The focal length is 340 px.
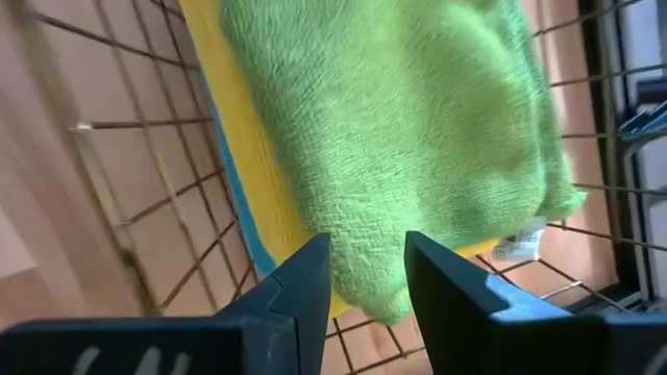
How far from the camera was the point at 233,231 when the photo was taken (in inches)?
8.69

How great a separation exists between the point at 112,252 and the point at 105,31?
0.129 meters

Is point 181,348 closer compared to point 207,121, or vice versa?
point 181,348

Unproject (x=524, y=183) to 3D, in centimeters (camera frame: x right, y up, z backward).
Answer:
(10.5, 0.3, -18.7)

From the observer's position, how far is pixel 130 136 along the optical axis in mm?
197

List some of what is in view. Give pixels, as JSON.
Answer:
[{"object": "white tag", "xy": [521, 242]}]

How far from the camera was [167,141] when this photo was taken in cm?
20.2

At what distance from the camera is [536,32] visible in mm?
239

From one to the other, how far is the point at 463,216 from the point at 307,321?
137 millimetres

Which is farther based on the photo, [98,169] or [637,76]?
[637,76]

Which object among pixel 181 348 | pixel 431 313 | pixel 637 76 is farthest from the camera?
pixel 637 76

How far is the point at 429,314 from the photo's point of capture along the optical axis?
0.274ft

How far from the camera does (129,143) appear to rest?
19.8 cm

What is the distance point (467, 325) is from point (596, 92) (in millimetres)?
286

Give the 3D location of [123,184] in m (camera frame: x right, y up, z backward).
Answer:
(-0.128, 0.003, -0.201)

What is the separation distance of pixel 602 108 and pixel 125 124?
1.128ft

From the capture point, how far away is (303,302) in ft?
0.207

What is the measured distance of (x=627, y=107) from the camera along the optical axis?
0.271 metres
